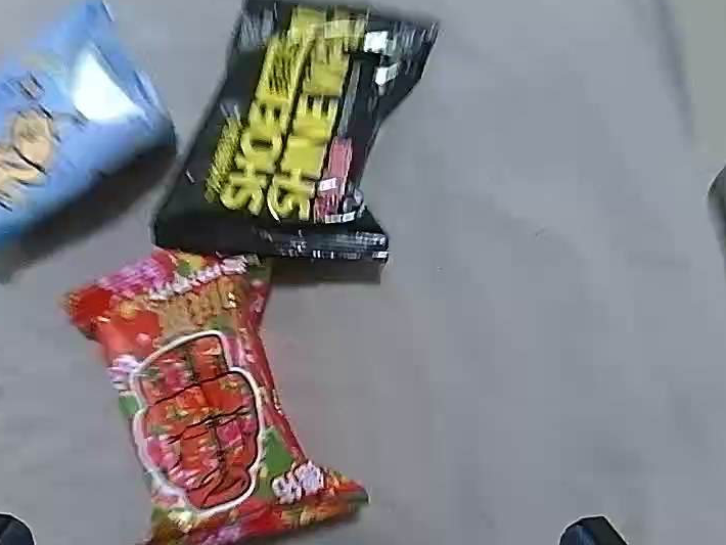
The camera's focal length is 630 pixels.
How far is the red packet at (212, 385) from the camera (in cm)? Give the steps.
Actual size ≈ 10.5 cm
Endpoints: (184, 253), (247, 542)
Size in pixels = √((247 − 184)² + (542 − 253)²) = 296 px
Depth = focal length × actual size / size in pixels = 630 × 10.5 / 296 = 22.3 cm
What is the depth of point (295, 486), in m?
0.210
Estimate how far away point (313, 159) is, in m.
0.221
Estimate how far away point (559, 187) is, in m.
0.222
